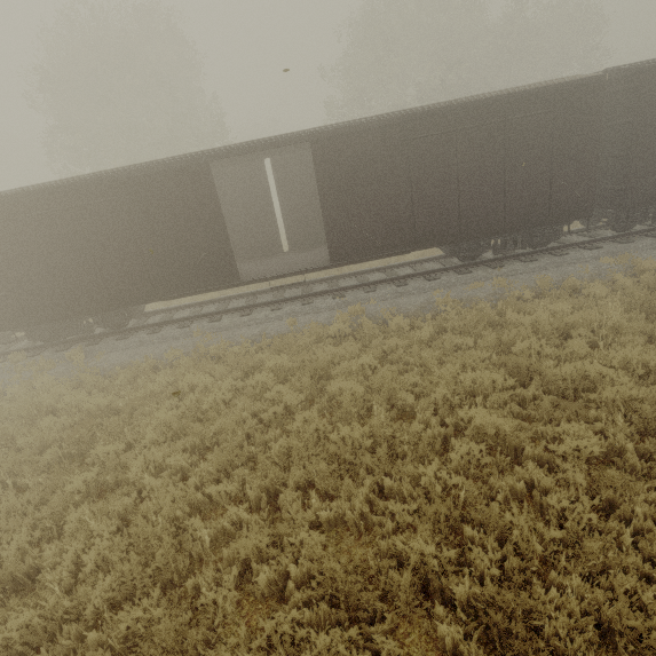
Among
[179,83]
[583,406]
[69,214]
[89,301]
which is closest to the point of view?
[583,406]

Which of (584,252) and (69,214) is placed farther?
(584,252)

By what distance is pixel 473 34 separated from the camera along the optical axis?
27.4m

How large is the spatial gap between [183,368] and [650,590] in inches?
346

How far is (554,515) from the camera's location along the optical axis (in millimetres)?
4567

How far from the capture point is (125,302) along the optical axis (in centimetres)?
1088

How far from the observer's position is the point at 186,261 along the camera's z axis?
34.7ft

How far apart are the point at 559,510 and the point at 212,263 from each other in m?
9.62

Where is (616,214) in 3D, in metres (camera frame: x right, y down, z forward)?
(9.04, -3.57, 11.86)

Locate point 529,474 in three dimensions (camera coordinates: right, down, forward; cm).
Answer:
(274, 200, 515)

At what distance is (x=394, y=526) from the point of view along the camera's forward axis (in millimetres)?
4767

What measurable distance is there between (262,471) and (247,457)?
0.83 metres

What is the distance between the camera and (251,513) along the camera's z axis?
5.52 meters

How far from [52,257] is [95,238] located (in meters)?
1.42

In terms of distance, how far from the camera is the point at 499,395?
21.5 feet

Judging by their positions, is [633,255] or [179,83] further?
[179,83]

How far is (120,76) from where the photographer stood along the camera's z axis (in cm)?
2517

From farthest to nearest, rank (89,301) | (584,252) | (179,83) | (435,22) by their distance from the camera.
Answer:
(179,83)
(435,22)
(584,252)
(89,301)

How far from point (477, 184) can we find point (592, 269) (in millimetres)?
4135

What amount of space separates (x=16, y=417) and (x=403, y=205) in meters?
11.3

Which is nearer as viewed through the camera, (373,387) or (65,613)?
(65,613)

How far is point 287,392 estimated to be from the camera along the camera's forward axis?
299 inches

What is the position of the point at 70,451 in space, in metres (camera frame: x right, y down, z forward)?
(-5.37, 2.57, 7.43)
